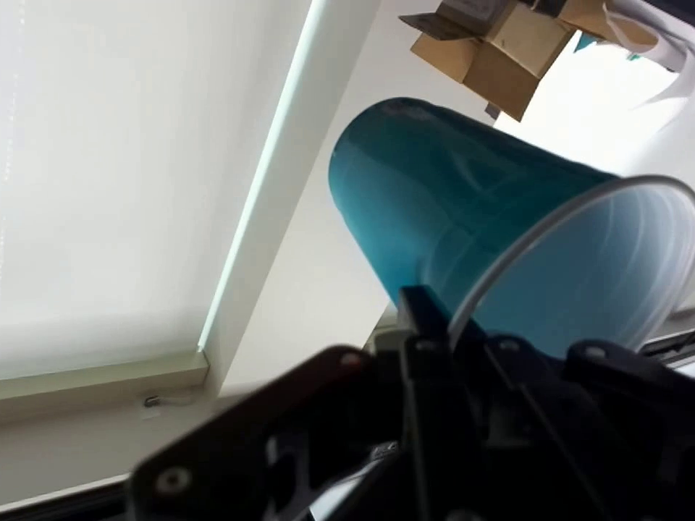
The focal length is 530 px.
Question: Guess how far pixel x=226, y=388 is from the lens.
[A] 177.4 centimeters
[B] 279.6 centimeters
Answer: A

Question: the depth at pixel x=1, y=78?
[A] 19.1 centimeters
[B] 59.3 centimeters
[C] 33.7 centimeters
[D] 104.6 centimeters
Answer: D

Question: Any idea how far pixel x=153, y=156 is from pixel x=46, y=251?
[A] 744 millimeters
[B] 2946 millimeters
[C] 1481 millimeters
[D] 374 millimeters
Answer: D

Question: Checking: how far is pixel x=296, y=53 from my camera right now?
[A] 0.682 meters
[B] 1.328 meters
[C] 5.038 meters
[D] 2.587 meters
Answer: B

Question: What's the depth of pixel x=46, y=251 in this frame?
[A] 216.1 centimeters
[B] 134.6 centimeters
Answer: B

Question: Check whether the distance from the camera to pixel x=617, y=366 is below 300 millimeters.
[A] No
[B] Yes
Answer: B

